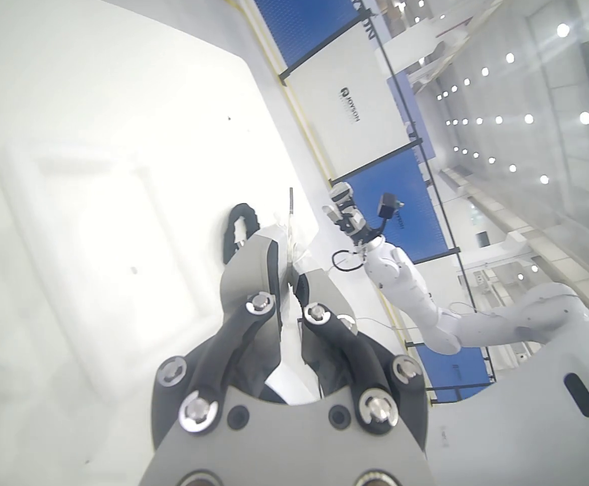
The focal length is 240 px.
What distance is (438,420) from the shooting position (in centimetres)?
44.8

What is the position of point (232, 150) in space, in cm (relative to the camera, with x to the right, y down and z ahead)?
(-14.3, -21.2, 55.7)

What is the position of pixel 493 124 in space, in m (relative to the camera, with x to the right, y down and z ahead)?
(4.362, -2.605, 5.073)

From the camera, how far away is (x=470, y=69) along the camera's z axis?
5089 millimetres

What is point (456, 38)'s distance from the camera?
4.43 m

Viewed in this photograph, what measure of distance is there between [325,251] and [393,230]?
1091mm

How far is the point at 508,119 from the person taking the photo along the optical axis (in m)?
4.65

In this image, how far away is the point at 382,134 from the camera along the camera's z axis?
267.5 cm

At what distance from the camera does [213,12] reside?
2069 mm

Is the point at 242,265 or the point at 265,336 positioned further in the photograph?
the point at 242,265

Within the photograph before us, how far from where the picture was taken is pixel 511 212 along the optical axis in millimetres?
5123

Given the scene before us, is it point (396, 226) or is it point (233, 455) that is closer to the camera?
point (233, 455)

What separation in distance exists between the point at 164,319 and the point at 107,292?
0.07 meters

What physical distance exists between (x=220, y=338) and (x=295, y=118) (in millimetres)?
3243

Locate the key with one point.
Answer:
(291, 204)

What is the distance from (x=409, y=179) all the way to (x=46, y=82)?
305.1 centimetres

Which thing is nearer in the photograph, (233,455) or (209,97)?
(233,455)

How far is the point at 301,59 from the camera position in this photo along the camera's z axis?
2.65 meters
